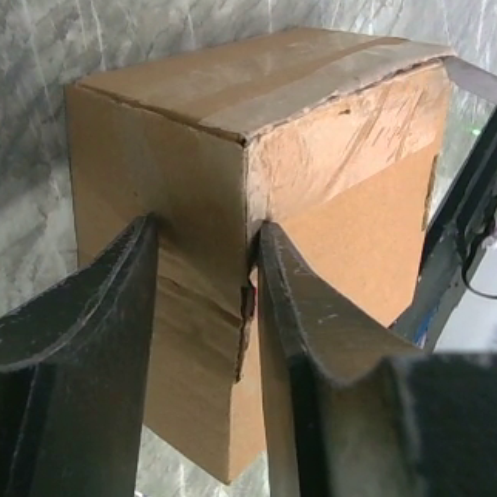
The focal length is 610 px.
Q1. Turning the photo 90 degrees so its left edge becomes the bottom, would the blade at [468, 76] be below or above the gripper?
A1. above

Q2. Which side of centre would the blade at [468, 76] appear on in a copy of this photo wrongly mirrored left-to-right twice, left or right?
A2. right

